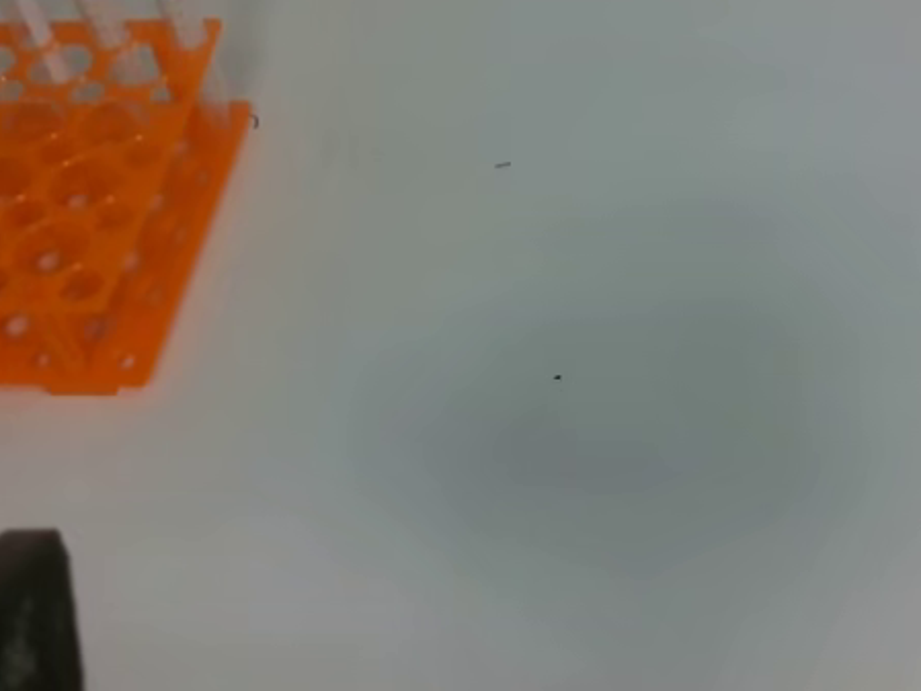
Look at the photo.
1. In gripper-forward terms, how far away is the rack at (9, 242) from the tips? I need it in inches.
13.5 in
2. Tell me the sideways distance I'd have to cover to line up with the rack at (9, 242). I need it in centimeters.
left 18.9 cm
